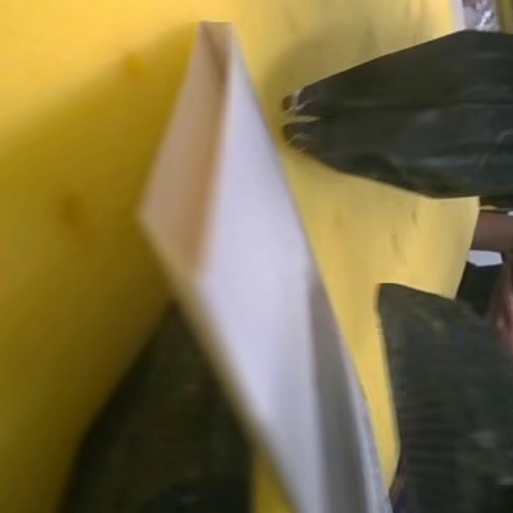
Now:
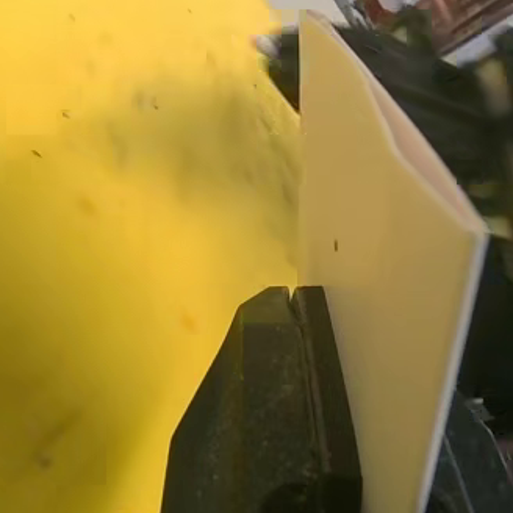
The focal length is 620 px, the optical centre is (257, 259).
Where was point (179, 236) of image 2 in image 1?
hidden
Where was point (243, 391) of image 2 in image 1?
on the gripper
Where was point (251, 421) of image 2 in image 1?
on the gripper
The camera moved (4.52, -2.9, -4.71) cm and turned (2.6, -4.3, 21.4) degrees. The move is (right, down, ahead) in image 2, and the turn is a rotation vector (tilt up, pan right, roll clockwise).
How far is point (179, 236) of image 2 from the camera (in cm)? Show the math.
In image 1: hidden, so can't triangulate
Depth ≈ 20.7 cm
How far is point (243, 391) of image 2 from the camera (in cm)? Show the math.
In image 1: it moves with the camera, so can't triangulate
Depth ≈ 6.6 cm
